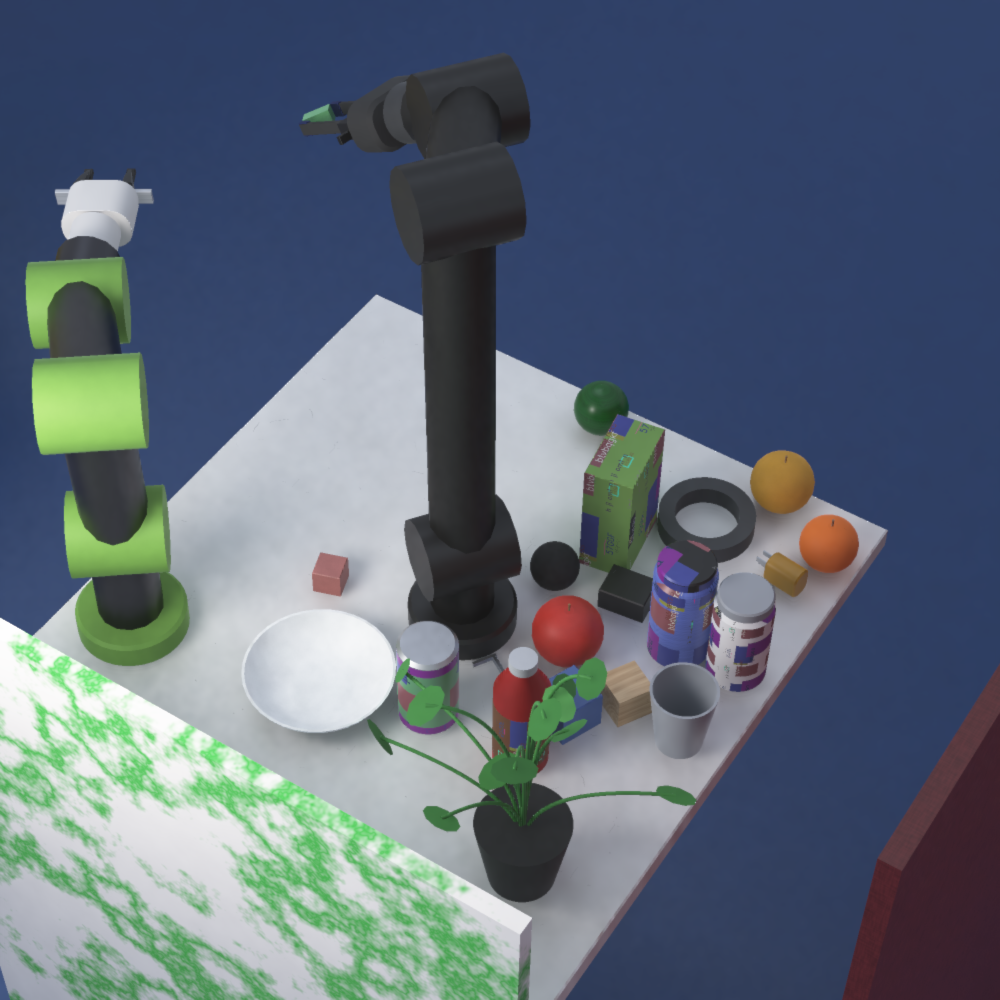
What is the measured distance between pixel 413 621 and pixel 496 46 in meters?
2.215

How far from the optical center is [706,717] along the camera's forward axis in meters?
2.354

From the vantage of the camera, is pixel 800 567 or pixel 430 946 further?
pixel 800 567

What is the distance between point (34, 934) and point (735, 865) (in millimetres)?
1031

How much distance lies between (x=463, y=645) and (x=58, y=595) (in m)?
1.218

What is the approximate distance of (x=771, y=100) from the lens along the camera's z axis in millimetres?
4352

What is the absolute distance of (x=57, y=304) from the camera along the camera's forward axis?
2391 mm

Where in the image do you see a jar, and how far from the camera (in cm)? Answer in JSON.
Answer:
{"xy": [682, 603], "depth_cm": 240.3}

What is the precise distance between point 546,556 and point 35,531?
132.6 cm

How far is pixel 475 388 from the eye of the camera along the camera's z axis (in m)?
2.229

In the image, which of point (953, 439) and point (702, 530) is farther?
point (953, 439)

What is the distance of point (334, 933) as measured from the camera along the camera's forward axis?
2.188 metres

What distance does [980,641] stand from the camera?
3.470 metres

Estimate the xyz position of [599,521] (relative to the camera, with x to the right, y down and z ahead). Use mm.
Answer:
(112, 24, 2529)

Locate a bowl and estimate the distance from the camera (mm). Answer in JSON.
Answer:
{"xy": [318, 670], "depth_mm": 2484}

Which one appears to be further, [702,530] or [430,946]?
[702,530]

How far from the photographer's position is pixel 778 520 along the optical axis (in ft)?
8.677

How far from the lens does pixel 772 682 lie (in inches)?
97.85

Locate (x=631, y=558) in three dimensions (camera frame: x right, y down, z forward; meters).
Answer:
(0.150, 0.067, 2.577)
